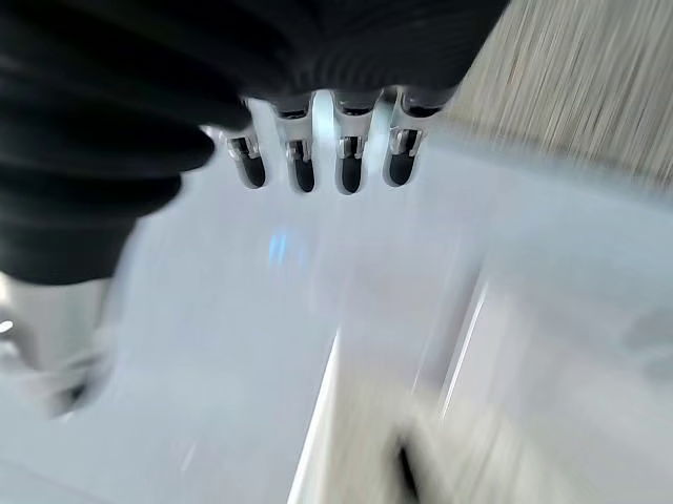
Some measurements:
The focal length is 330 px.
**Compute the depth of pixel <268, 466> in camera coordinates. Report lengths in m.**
0.484

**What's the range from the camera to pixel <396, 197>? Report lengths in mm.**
418

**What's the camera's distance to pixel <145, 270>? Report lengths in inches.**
19.5

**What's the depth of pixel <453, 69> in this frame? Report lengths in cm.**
6.5

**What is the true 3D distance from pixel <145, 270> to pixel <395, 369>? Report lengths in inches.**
15.2

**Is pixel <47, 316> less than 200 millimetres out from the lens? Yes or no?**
yes

